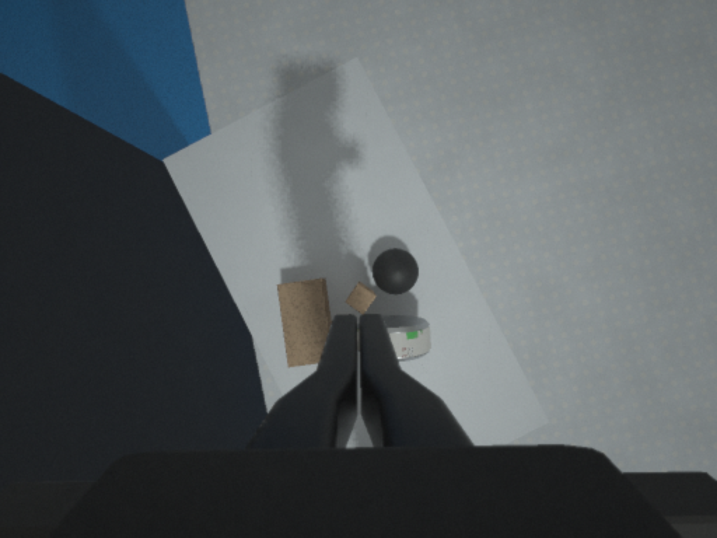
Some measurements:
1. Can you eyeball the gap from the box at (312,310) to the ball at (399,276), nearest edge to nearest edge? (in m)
0.062 m
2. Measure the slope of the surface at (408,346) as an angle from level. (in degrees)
15 deg
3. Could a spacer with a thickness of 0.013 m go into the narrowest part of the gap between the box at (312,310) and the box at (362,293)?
Yes
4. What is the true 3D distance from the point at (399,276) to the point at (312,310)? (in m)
0.111 m
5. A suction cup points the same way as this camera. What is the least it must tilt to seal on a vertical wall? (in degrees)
89 deg
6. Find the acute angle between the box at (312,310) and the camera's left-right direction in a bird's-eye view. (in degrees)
82 deg
